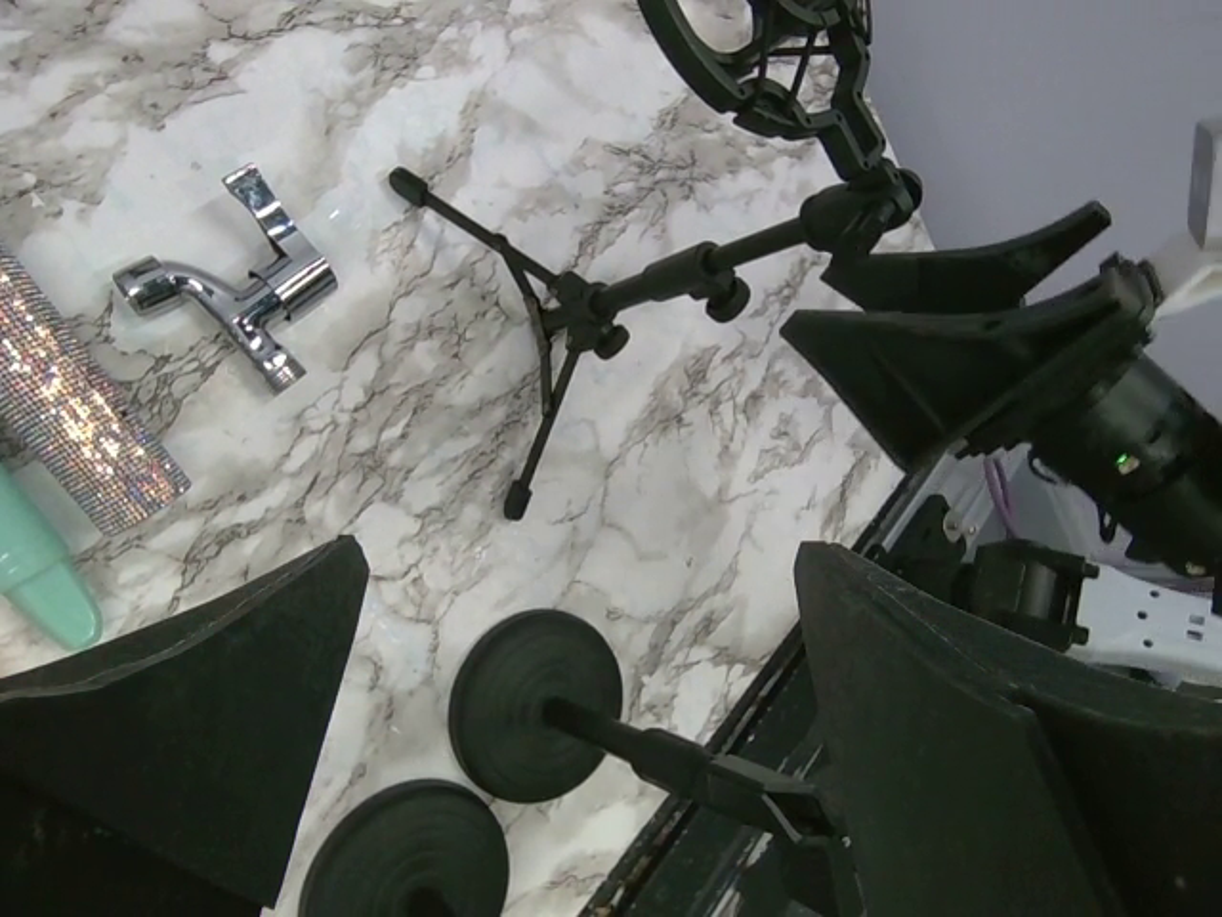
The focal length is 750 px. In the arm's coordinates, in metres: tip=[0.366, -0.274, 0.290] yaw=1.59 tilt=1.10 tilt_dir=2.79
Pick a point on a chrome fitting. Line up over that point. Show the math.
Chrome fitting: pixel (239, 298)
Spot straight below the gripper: (291, 556)
Gap right in the image ≈ -0.033 m
Gap up in the image ≈ 0.117 m
Image right, in the arm's axes = (cos(yaw), sin(yaw)) = (cos(1.59), sin(1.59)) = (-0.019, 1.000)
Image up, in the arm's axes = (-sin(yaw), cos(yaw)) = (-1.000, -0.019)
Move = gap right · image right + gap up · image up = -0.033 · (-0.019, 1.000) + 0.117 · (-1.000, -0.019) = (-0.116, -0.035) m
Target = tip + move = (0.366, -0.274) + (-0.116, -0.035) = (0.250, -0.309) m
Length of the move = √((-0.116)² + (-0.035)²) = 0.121 m
Lined up before moving (within 0.02 m)? 0.121 ≥ 0.02, so no
